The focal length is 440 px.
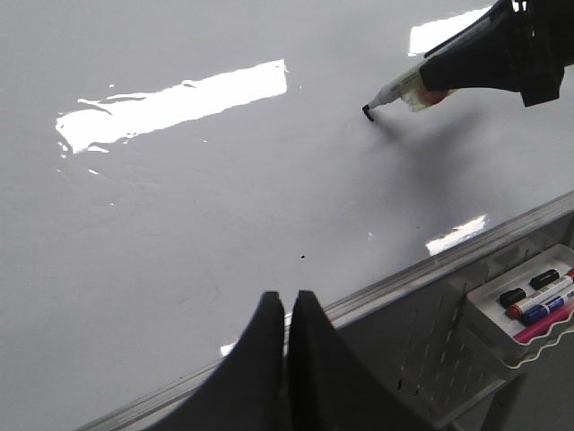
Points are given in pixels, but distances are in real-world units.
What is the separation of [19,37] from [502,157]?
0.426 meters

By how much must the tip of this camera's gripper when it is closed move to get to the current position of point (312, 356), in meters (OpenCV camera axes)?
(0.005, -0.004, -0.035)

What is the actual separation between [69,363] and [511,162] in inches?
16.47

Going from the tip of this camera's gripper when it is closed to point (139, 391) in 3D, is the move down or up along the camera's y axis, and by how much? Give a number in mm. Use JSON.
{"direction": "down", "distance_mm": 86}

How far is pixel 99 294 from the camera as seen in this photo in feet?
0.919

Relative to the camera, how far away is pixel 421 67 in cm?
34.3

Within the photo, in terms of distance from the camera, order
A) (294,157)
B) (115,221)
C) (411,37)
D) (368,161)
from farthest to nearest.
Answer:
(411,37) > (368,161) > (294,157) > (115,221)

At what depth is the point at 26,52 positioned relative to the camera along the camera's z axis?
0.991 feet

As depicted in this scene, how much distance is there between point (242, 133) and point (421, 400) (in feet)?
1.618

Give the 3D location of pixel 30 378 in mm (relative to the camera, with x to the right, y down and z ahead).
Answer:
(-147, 104, 256)

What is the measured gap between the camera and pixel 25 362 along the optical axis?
257 millimetres

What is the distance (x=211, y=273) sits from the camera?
309mm

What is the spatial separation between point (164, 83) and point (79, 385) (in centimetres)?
21.1

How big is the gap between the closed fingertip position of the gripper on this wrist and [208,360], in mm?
199

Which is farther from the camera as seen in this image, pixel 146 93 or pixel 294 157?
pixel 294 157

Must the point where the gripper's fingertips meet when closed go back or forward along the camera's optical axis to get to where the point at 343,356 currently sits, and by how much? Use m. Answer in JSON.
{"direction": "back", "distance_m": 0.034}

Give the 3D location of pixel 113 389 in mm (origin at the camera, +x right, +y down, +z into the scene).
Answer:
(-105, 115, 270)

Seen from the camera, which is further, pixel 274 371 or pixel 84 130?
pixel 84 130

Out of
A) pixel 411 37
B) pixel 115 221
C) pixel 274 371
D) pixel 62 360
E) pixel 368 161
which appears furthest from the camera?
pixel 411 37

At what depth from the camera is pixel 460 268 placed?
1.260 feet

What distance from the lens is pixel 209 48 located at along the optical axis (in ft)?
1.163

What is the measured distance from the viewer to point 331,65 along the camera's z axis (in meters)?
0.396

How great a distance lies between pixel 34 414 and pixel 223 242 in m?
0.148

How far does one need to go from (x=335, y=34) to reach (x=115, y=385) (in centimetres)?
33.1

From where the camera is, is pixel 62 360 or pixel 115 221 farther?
pixel 115 221

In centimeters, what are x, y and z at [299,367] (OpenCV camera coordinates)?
(0.2, 3.4, 8.8)

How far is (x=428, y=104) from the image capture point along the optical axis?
0.363 meters
